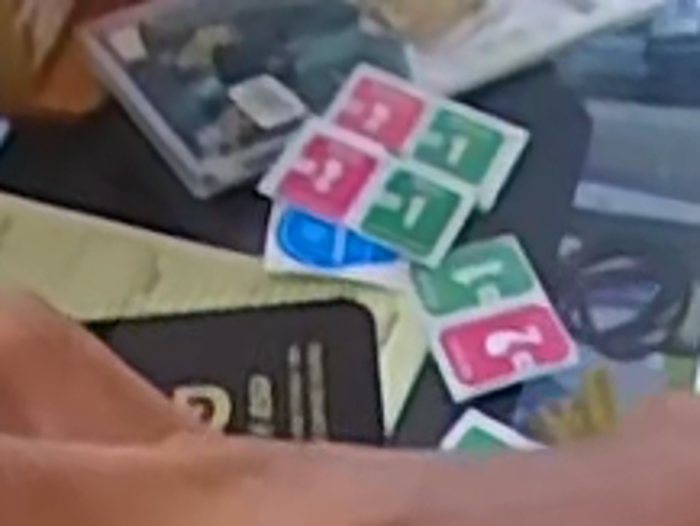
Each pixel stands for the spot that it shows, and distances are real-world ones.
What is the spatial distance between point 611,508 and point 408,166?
24.3cm

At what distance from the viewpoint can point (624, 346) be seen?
2.579 feet

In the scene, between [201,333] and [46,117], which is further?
[46,117]

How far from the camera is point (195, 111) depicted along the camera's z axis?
529mm

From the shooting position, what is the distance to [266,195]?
1.624ft

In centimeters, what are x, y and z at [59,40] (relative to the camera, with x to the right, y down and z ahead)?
(-8.6, -6.6, 53.9)

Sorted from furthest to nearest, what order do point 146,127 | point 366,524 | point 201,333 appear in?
point 146,127, point 201,333, point 366,524

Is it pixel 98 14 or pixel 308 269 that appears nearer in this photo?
pixel 308 269

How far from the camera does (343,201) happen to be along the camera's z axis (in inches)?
19.61

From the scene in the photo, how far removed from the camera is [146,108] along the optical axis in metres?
0.522

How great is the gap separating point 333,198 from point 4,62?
10.7cm

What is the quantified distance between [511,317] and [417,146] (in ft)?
0.228

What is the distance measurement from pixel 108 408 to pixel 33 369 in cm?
1.2

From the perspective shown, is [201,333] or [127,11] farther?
[127,11]

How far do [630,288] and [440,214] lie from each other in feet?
1.030

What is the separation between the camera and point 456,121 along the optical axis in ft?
1.676

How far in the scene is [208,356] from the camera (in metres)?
0.465

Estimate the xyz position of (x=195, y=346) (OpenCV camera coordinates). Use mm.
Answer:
(-40, 22, 468)

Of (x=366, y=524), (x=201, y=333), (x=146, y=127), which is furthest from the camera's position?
(x=146, y=127)

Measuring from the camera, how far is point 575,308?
78.7 cm

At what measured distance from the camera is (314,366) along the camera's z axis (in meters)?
0.461

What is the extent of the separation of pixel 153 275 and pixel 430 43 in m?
0.122

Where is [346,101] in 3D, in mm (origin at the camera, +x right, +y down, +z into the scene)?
(-1, -46, 511)
